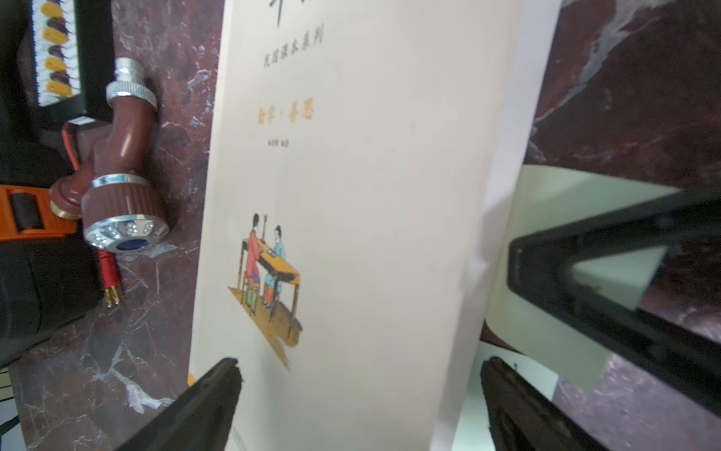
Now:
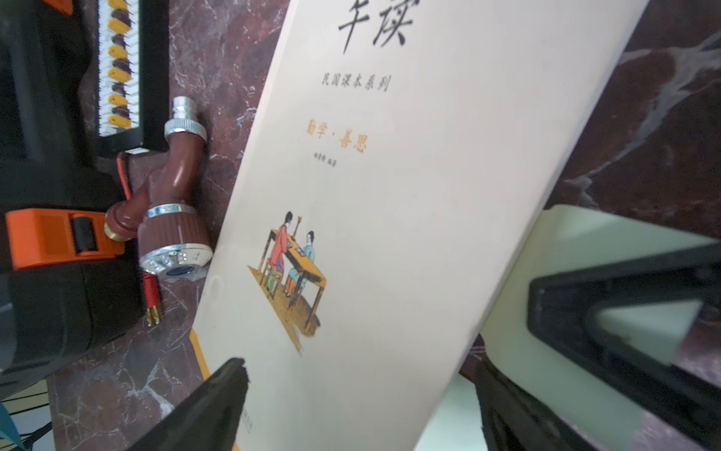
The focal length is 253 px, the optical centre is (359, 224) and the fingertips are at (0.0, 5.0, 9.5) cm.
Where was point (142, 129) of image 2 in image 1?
[84, 96]
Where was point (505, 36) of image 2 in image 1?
out of view
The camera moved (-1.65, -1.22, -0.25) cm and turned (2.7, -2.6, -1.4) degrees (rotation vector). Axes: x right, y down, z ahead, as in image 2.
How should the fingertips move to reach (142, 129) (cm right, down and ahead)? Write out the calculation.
In image 1: (84, 96)
Lens distortion: small
With the camera's turn undone = (84, 96) rotated by (-2.7, 2.6, 1.4) degrees = (116, 110)
Disparity in x = 116 - 142 = -26 px
Pixels from centre = 116 - 359 = -243 px
Depth = (focal length * move right - pixels from centre * move ahead) / disparity = (253 * (-1.65) - (-243) * (-0.25)) / (-26) = (-417.45 - 60.75) / (-26) = -478.2 / (-26) = 18.4 cm
Right of the camera ≈ -15.9 cm
Down from the camera ≈ -6.5 cm
Offset = (right, down, depth) - fingertips = (-15.9, -6.5, 18.4) - (0.0, 5.0, 9.5) = (-15.9, -11.5, 8.9) cm
Is that point where the fingertips would close? no
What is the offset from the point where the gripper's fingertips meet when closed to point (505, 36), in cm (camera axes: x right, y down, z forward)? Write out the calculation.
In image 1: out of view, so can't triangulate
Estimated depth ≈ 8.3 cm
Right of the camera ≈ 4.8 cm
Down from the camera ≈ -5.8 cm
Offset = (right, down, depth) - fingertips = (4.8, -5.8, 8.3) - (0.0, 5.0, 9.5) = (4.8, -10.8, -1.2) cm
Is that point where the fingertips would close? no
